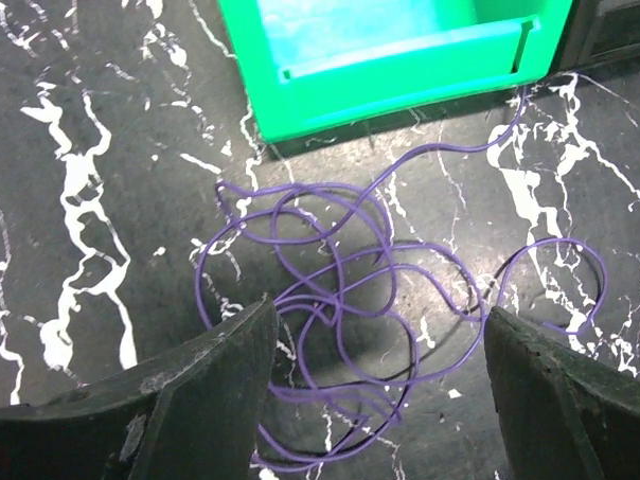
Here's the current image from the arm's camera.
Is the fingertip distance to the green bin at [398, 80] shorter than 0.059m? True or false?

false

